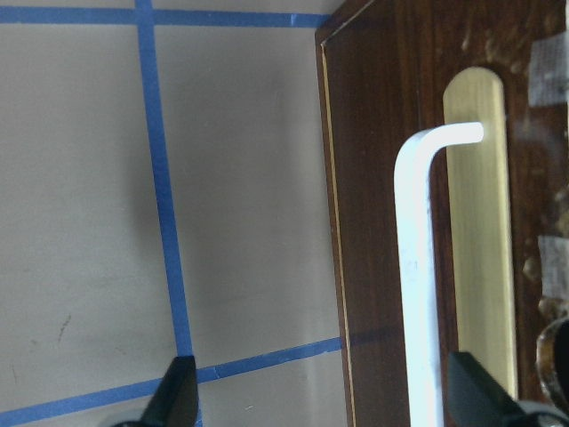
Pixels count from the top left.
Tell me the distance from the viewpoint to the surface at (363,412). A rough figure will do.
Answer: Its depth is about 30 cm.
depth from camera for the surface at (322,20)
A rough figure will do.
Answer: Estimated at 30 cm.
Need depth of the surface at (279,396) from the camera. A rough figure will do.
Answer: It's 30 cm away.
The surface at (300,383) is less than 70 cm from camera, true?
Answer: Yes
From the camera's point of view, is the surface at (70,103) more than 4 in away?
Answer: Yes
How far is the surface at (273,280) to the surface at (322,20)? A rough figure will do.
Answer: Approximately 19 cm.
